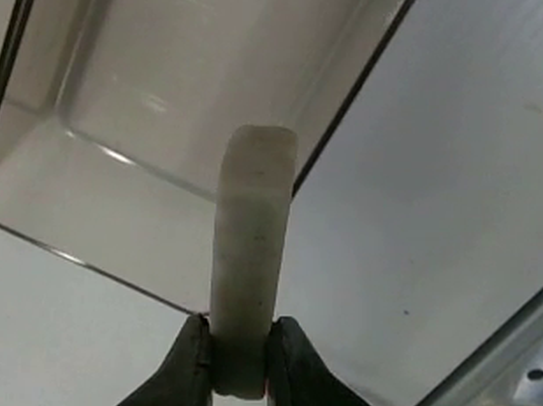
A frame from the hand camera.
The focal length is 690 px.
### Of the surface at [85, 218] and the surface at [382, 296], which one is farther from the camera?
surface at [382, 296]

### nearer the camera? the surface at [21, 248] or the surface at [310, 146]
surface at [310, 146]

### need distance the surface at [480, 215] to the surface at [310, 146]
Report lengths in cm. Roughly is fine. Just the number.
7

